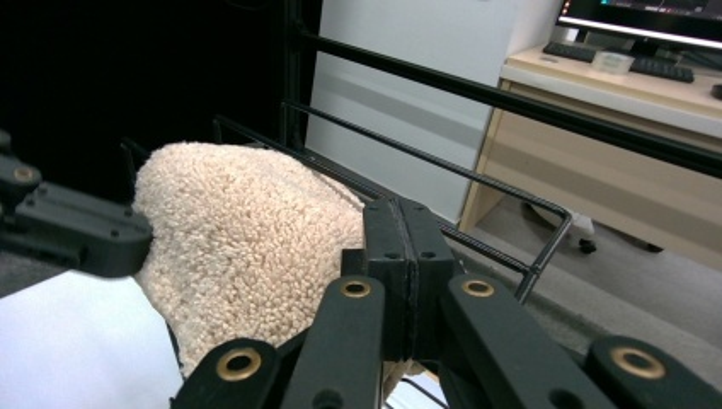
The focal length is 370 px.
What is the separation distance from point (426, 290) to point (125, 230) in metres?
0.12

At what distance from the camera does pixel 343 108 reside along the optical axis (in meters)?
1.68

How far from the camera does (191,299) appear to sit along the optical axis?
124 mm

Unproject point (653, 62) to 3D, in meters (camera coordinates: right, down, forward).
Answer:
(0.946, -0.459, 1.187)

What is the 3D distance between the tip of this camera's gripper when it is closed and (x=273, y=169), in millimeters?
60

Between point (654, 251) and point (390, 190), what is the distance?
3.894ft

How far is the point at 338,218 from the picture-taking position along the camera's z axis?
0.12 m

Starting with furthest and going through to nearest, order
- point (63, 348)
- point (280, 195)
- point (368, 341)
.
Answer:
1. point (63, 348)
2. point (280, 195)
3. point (368, 341)

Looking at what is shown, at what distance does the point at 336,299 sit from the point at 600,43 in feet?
5.76

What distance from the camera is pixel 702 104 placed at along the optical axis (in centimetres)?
92.0

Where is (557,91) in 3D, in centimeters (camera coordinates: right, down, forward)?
(58.3, -33.3, 108.7)

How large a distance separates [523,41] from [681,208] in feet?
2.25

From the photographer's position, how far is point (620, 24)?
1.27 meters

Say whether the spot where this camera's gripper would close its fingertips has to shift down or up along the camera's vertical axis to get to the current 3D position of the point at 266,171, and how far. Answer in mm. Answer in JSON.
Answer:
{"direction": "up", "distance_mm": 19}

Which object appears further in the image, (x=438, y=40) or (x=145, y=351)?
(x=438, y=40)

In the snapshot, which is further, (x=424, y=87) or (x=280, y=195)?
(x=424, y=87)

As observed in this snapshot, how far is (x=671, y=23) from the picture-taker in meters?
1.18

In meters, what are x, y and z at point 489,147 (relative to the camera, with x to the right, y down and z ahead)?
(0.469, -0.206, 1.343)

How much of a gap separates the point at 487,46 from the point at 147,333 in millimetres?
1186

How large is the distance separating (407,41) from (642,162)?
0.84 meters

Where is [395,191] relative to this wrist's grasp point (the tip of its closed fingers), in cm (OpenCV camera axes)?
(15.0, -6.2, 155.0)

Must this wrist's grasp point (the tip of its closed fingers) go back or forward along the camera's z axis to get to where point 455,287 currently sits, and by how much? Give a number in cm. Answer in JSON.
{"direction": "back", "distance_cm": 4.4}

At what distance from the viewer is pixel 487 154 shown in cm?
135.8

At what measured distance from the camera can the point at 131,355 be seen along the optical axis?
1.202 ft

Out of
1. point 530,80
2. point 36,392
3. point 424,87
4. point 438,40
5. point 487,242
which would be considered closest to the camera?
point 36,392

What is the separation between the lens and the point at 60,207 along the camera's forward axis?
5.15 inches
